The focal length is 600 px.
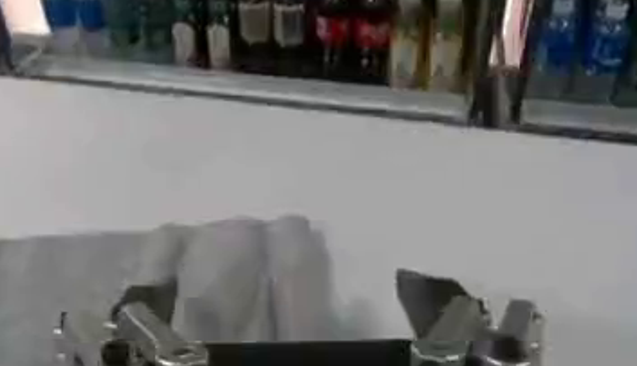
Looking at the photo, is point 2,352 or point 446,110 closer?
point 2,352

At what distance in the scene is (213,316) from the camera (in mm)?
229

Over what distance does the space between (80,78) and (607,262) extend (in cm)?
112.5

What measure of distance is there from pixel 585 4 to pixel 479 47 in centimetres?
23.5

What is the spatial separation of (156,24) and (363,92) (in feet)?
1.437

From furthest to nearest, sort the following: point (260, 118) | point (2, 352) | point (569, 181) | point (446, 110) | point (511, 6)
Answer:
1. point (446, 110)
2. point (511, 6)
3. point (260, 118)
4. point (569, 181)
5. point (2, 352)

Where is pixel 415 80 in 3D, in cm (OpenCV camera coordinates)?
(17.8, -19.0, 111.6)

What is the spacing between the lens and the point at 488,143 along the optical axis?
1.045ft

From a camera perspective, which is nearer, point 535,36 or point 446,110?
point 535,36

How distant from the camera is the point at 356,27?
107.6 centimetres

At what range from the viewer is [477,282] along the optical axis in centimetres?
24.3

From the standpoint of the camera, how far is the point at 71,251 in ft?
0.837

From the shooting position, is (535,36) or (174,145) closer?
(174,145)

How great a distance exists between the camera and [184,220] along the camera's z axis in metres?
0.271

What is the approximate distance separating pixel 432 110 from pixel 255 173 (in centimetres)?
82.4

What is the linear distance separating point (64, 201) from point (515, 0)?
80.8cm

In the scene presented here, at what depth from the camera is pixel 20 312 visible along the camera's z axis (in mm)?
230

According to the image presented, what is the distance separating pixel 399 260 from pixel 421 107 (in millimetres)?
864

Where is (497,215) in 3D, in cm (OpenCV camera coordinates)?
(8.0, 1.4, 27.5)

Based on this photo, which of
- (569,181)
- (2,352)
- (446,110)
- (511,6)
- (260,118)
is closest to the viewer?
(2,352)

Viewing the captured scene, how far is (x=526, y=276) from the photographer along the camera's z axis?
0.246m

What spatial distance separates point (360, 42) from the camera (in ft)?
3.582

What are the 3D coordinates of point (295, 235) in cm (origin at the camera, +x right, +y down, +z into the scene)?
(-1.1, 2.3, 26.3)
